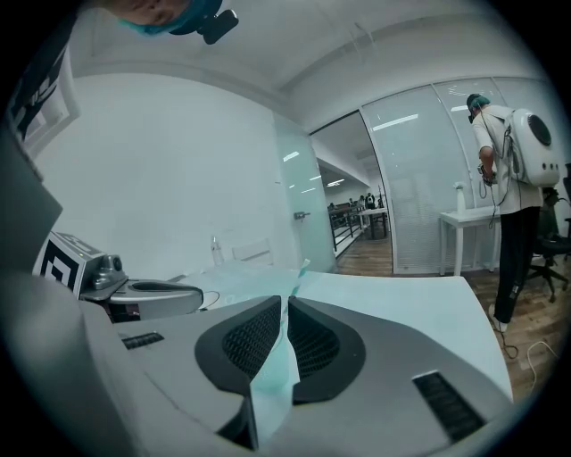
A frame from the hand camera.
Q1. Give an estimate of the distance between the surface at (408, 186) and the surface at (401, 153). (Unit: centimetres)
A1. roughly 40.5cm

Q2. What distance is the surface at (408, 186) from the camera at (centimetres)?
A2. The camera is 121.9cm from the surface at (408, 186).

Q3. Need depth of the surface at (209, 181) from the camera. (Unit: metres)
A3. 0.898m.

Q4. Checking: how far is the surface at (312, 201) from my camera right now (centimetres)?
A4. 172.0cm, roughly.

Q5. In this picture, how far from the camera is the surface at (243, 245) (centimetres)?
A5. 105.9cm from the camera.

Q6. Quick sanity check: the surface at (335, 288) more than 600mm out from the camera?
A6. No

